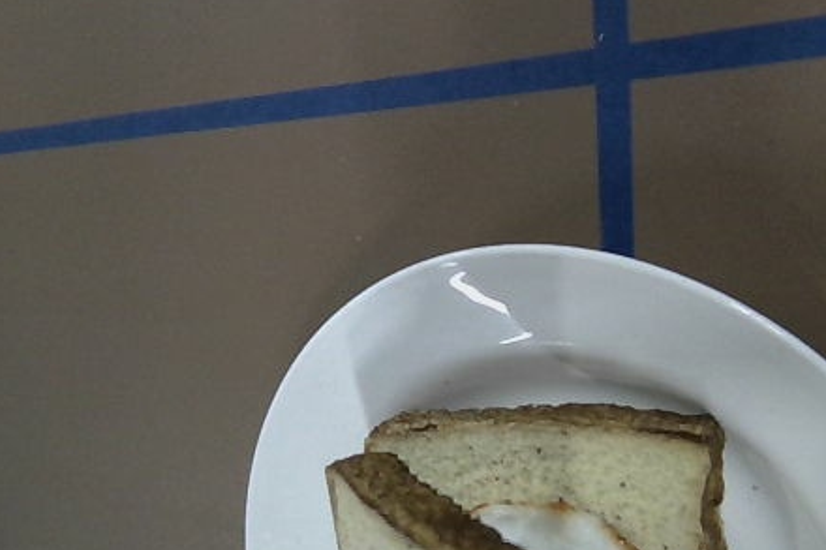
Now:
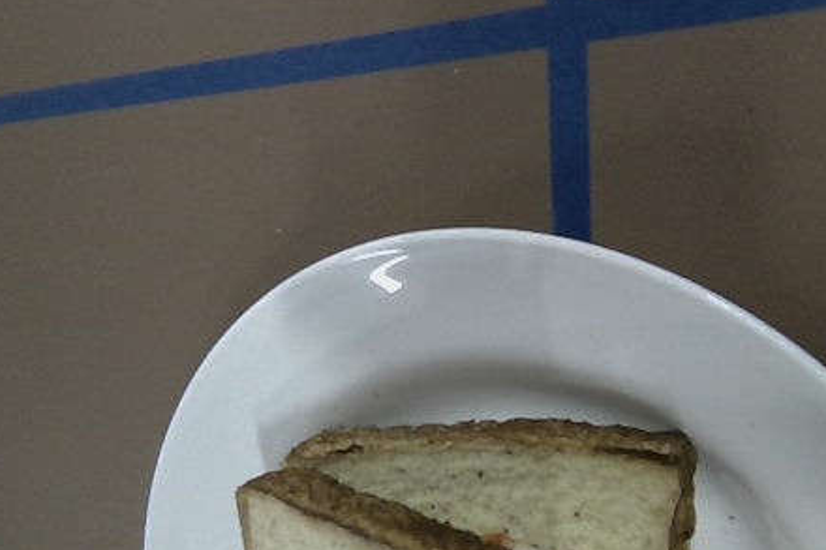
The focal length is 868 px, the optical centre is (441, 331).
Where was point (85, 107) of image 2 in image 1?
[185, 129]
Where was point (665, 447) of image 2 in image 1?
[698, 428]
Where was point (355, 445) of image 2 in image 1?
[431, 424]
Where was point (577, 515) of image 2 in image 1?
[623, 485]
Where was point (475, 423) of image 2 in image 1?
[533, 407]
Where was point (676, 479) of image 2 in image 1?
[707, 455]
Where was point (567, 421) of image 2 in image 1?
[613, 405]
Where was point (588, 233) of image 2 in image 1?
[630, 246]
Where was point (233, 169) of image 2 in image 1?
[318, 185]
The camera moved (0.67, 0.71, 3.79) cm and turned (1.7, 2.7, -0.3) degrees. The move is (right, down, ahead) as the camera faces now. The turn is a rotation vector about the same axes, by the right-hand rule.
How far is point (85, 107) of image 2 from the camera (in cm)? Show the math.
Same point in image 1: (185, 129)
Lens distortion: small
Corrected for the turn = (185, 129) rotated by (-1.7, -2.7, 0.3) degrees = (143, 152)
Disparity in x = 143 - 85 = 58 px
Pixels from centre = 143 - 441 = -298 px
Depth = (focal length * move right - pixels from centre * move ahead) / disparity = (868 * 0.67 - (-298) * 3.79) / 58 = (581.56 - (-1129.42)) / 58 = 1710.98 / 58 = 29.5 cm
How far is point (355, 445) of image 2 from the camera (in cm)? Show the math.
Same point in image 1: (431, 424)
Lens distortion: small
Corrected for the turn = (431, 424) rotated by (-1.7, -2.7, 0.3) degrees = (389, 450)
Disparity in x = 389 - 355 = 34 px
Pixels from centre = 389 - 441 = -52 px
Depth = (focal length * move right - pixels from centre * move ahead) / disparity = (868 * 0.67 - (-52) * 3.79) / 34 = (581.56 - (-197.08)) / 34 = 778.64 / 34 = 22.9 cm
